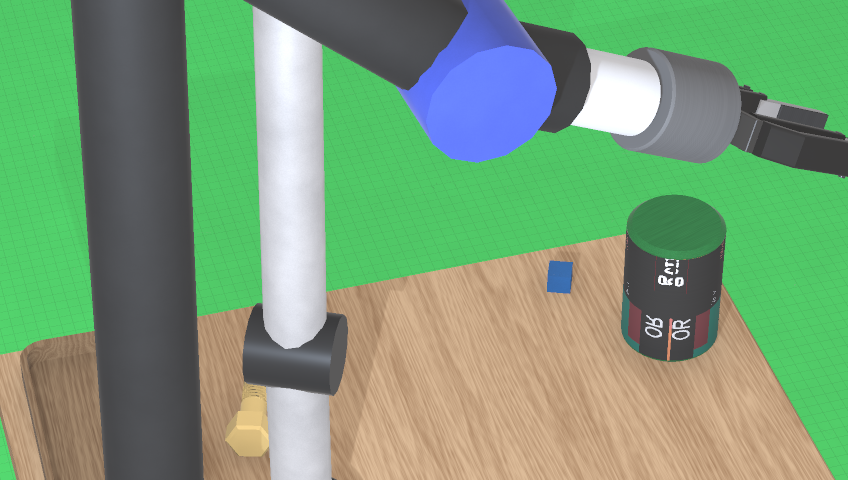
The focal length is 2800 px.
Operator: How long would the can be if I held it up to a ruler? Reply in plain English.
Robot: It measures roughly 0.4 feet.
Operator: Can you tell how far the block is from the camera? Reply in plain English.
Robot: 7.1 feet, roughly.
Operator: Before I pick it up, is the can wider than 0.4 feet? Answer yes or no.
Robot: No
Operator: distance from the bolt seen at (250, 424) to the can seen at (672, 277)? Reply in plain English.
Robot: Roughly 1.1 feet in a straight line.
